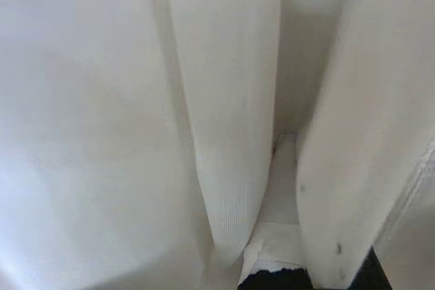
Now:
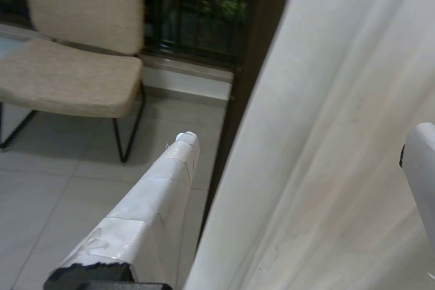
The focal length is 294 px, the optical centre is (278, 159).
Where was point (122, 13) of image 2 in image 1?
out of view
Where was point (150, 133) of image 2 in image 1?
out of view
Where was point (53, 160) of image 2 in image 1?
out of view
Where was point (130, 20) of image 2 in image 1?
out of view
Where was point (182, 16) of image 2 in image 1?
out of view
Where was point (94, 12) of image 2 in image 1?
out of view
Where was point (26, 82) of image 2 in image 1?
out of view
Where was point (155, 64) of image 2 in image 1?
out of view
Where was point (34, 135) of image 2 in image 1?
out of view
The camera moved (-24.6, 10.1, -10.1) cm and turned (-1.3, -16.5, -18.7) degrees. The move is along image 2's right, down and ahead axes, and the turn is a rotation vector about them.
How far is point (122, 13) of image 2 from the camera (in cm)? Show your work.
Match in image 1: out of view, so can't triangulate
Depth ≈ 165.8 cm
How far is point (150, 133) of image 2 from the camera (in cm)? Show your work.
Match in image 1: out of view, so can't triangulate
Depth ≈ 195.6 cm
